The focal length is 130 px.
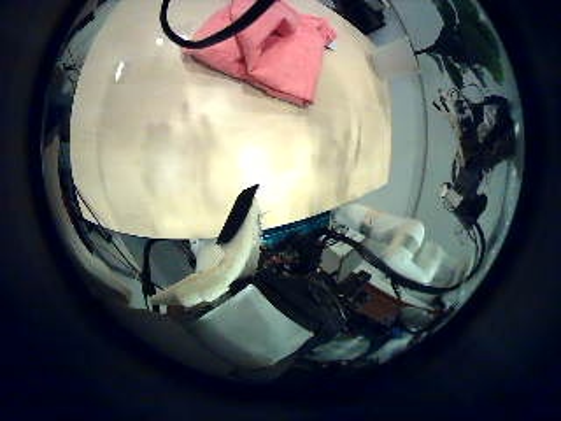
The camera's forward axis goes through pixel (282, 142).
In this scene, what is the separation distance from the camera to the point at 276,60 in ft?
0.721

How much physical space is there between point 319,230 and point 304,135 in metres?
0.372

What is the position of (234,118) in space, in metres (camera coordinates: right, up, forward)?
(-0.094, 0.046, 0.247)

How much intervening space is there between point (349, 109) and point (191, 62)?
0.447 meters

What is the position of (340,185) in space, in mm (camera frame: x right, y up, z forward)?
(187, -137, 393)

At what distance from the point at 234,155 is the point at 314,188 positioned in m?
0.228

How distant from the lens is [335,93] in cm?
36.8

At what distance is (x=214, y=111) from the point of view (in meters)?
0.230

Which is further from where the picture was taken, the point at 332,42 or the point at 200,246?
the point at 332,42

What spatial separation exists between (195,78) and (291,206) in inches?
14.04

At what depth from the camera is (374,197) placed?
1005mm

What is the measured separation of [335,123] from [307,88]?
158 mm

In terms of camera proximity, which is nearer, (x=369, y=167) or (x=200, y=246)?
(x=200, y=246)

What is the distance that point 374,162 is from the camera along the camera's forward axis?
1.605 feet

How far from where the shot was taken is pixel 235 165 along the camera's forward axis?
9.92 inches

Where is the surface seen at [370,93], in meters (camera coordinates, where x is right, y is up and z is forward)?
(0.366, 0.201, 0.467)

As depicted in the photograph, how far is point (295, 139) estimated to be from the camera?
1.019 feet

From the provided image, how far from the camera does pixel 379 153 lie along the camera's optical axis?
51.1cm

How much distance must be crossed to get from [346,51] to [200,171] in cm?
57.7

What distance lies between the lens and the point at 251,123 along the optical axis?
0.264 m

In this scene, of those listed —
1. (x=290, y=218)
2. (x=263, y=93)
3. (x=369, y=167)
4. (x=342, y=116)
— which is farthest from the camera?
(x=369, y=167)

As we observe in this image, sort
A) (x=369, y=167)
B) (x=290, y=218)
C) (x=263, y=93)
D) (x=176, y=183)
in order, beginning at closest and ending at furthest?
(x=176, y=183) < (x=263, y=93) < (x=290, y=218) < (x=369, y=167)

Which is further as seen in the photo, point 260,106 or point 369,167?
point 369,167
